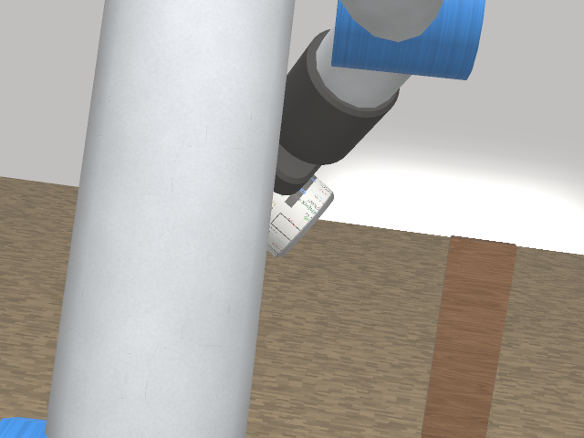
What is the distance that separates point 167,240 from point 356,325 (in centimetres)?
318.4

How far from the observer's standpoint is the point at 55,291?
3.448 meters

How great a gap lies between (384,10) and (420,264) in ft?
12.337

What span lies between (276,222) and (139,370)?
1.668ft

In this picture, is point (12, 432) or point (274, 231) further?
point (274, 231)

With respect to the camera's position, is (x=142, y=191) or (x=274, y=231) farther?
(x=274, y=231)

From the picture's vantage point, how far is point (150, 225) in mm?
271

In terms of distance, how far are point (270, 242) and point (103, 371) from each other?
51.9cm

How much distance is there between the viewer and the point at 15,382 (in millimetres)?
2710

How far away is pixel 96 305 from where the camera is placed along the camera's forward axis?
27.3 cm

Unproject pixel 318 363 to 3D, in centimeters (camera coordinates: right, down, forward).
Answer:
(8.4, 46.5, 305.5)

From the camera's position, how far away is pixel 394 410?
9.129 ft

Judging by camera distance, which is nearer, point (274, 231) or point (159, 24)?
point (159, 24)

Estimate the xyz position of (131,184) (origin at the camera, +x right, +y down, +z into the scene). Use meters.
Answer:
(-0.046, -0.010, 0.273)

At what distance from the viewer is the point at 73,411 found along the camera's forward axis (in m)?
0.270

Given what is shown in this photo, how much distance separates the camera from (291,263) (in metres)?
4.058

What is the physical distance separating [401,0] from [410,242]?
4.091 metres

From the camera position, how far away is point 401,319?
11.556 feet

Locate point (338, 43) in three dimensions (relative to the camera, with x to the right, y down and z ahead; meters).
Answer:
(0.028, -0.106, 0.574)

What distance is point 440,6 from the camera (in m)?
0.558

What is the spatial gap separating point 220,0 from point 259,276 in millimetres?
84
